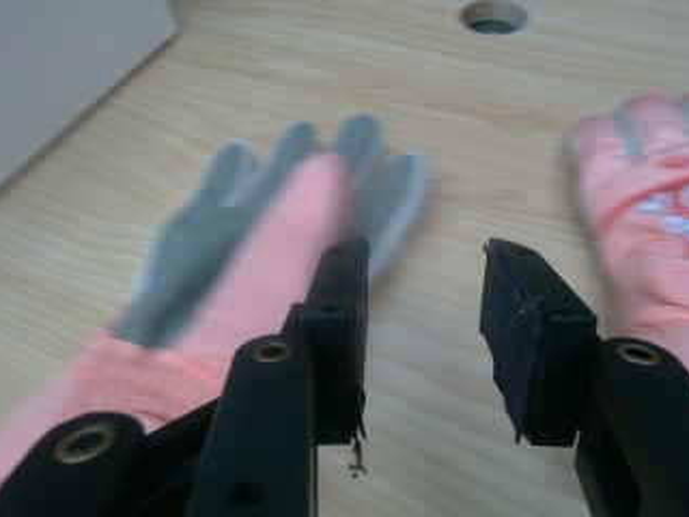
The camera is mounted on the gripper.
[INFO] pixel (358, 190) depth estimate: 0.22 metres
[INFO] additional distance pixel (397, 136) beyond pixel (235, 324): 0.10 metres
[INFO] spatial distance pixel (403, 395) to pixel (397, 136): 0.16 metres
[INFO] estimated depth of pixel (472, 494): 0.17 metres
